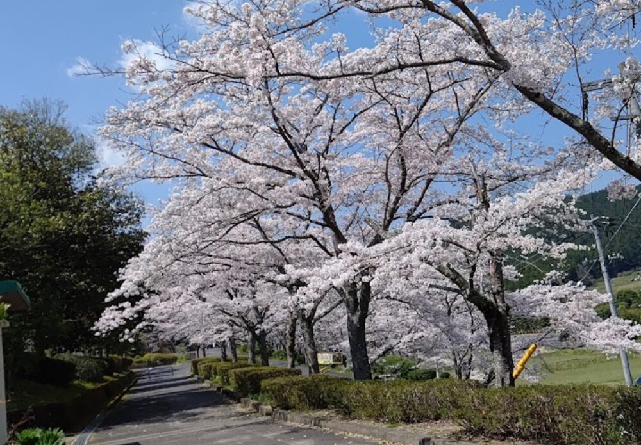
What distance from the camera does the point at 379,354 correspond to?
19.3 metres

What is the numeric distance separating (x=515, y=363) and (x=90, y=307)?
13326mm

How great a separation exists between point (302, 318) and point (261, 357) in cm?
996

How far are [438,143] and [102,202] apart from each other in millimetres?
13418

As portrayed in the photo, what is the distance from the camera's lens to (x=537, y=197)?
8.95 m

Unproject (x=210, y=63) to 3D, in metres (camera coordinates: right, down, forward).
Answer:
(-1.46, -2.10, 8.30)

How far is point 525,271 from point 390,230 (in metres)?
4.04

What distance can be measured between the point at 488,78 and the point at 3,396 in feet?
28.4

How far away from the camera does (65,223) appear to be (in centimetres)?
1828

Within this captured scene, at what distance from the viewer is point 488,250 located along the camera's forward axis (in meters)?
9.50

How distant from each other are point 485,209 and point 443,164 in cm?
280

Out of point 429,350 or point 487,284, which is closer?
point 487,284

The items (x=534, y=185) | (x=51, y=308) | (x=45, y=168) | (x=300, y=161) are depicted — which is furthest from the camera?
(x=45, y=168)

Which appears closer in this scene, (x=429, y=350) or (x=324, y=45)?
(x=324, y=45)

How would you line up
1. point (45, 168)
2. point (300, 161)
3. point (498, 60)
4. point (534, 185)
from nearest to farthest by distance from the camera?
point (498, 60)
point (534, 185)
point (300, 161)
point (45, 168)

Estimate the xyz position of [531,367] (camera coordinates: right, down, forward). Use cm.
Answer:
(556, 381, 1648)

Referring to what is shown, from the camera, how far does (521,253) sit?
9.85 meters

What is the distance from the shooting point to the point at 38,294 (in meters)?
17.6

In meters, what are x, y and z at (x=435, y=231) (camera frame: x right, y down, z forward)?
(1.62, 0.13, 8.82)

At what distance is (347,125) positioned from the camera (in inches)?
526

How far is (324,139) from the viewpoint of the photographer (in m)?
13.3

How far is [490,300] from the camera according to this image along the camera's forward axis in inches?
383
